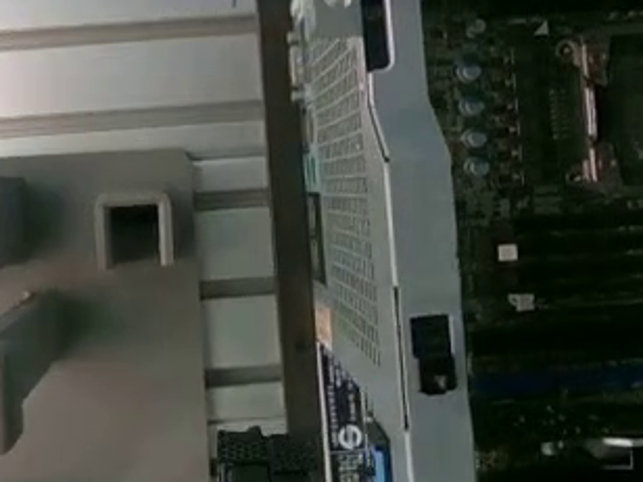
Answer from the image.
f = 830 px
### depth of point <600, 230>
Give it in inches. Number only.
14.9

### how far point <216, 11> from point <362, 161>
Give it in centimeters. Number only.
16.4

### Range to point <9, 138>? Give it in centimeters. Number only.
35.5

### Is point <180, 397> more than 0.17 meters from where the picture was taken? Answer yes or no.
yes

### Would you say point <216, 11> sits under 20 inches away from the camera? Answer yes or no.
yes

